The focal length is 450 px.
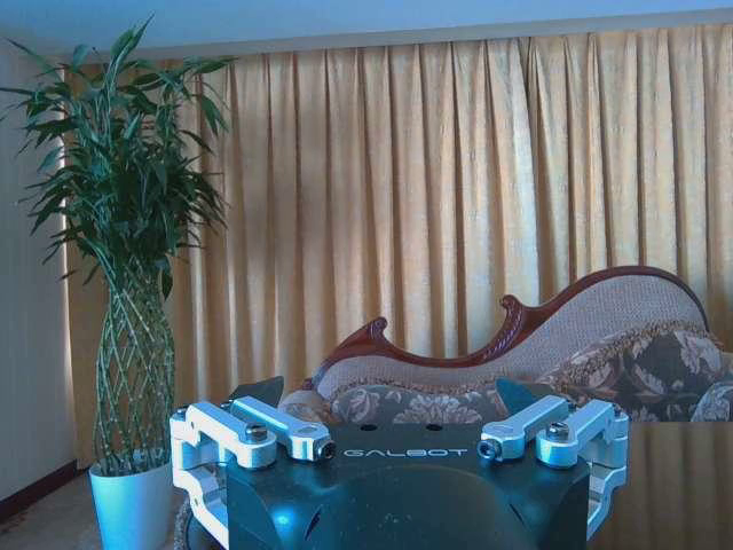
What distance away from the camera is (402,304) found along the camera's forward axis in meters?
2.503

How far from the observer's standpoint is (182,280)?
255.8 cm

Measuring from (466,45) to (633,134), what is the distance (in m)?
1.032

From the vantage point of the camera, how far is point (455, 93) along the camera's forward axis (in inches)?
97.20

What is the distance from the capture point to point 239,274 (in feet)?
8.331

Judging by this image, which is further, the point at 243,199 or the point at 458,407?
the point at 243,199

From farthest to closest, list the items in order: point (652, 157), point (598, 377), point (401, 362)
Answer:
point (652, 157)
point (401, 362)
point (598, 377)

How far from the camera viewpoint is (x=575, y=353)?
1727mm

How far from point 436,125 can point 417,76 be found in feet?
0.959

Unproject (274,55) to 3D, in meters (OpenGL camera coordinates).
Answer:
(-0.527, 1.262, -2.524)

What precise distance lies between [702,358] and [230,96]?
8.346 ft

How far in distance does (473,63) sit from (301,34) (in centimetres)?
93.1

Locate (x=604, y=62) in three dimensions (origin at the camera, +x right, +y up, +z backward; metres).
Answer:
(1.292, 1.190, -2.447)

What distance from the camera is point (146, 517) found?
1774 mm

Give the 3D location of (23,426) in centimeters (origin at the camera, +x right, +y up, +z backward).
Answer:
(-173.4, -74.0, -225.0)

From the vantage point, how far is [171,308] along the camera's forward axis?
100.17 inches

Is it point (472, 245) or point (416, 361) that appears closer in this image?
point (416, 361)

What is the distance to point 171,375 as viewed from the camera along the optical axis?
1.935 m

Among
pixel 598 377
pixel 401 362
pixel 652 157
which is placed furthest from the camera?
pixel 652 157

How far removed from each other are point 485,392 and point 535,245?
100.8 centimetres

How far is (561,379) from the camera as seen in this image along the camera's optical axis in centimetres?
162.4

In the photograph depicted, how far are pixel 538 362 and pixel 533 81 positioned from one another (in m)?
1.565

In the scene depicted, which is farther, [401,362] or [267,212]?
[267,212]
